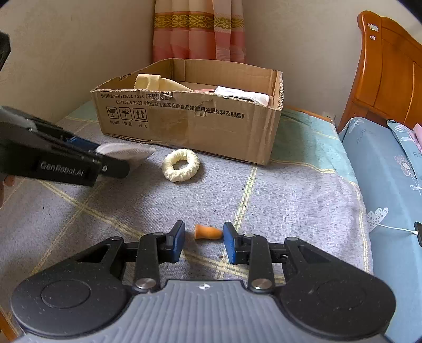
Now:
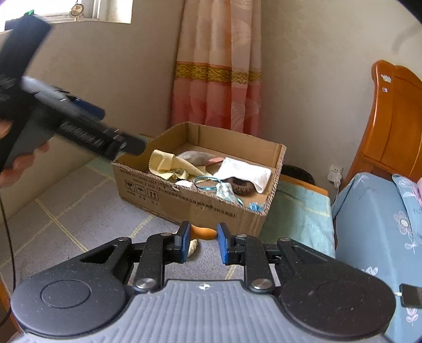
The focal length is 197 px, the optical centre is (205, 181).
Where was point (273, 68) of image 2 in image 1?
[255, 18]
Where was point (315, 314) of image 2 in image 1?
on the gripper
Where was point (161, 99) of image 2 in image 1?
[141, 51]
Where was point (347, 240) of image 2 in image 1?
hidden
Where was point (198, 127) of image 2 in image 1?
[184, 61]
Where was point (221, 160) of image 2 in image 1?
[213, 90]
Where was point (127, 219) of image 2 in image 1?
hidden
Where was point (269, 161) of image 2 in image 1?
[265, 88]
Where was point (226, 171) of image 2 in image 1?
hidden
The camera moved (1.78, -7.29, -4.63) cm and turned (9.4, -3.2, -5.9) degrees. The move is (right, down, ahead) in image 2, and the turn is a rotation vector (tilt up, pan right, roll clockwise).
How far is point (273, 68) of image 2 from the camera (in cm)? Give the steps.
In image 1: (255, 18)
Lens distortion: too large to triangulate
Depth ≈ 86.8 cm
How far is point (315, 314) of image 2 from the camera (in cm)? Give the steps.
In image 1: it moves with the camera, so can't triangulate
Depth ≈ 3.8 cm
